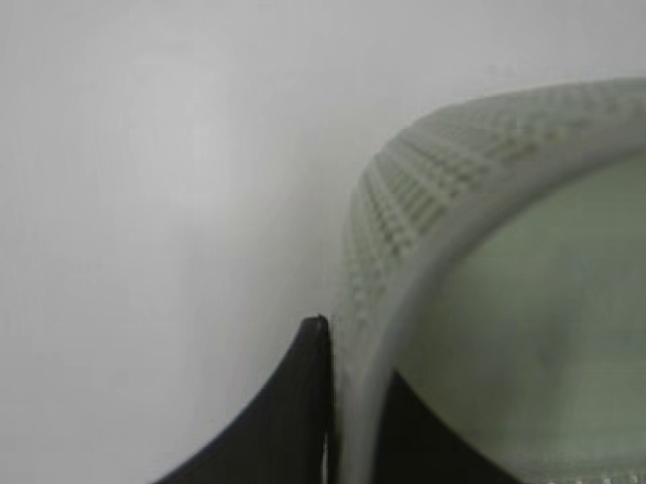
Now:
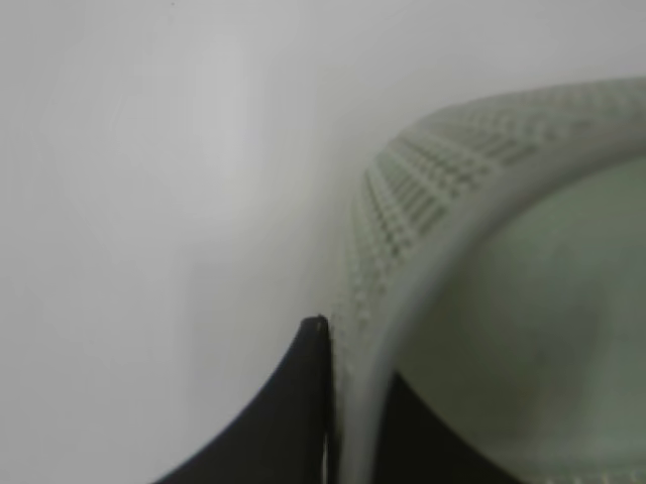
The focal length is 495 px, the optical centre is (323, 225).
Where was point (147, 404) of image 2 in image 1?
[59, 356]
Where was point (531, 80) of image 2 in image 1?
[355, 38]
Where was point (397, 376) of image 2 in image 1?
on the gripper
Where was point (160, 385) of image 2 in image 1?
[69, 337]
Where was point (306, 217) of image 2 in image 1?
[181, 171]
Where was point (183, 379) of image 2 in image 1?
[89, 329]
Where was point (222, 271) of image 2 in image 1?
[112, 227]
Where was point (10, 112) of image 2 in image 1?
out of view
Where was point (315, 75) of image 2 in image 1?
[170, 46]
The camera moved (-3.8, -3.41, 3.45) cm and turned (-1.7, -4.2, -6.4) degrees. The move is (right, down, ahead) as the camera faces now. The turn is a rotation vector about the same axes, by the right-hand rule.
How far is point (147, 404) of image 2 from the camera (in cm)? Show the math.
Same point in image 1: (59, 356)
Lens distortion: small
With the camera's turn undone = (59, 356) rotated by (1.7, 4.2, 6.4) degrees = (94, 309)
Parallax in y = 309 - 404 = -95 px
Pixels from centre = 309 - 225 = 84 px
Depth = (focal length * move down - pixels from centre * move ahead) / parallax = (495 * (-3.41) - 84 * 3.45) / (-95) = (-1687.95 - 289.8) / (-95) = -1977.75 / (-95) = 20.8 cm
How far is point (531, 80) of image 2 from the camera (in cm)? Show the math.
Same point in image 1: (355, 38)
Lens distortion: small
With the camera's turn undone = (355, 38) rotated by (1.7, 4.2, 6.4) degrees = (414, 26)
Parallax in x = 414 - 531 = -117 px
Pixels from centre = 414 - 323 = 91 px
Depth = (focal length * move right - pixels from centre * move ahead) / parallax = (495 * (-3.8) - 91 * 3.45) / (-117) = (-1881 - 313.95) / (-117) = -2194.95 / (-117) = 18.8 cm
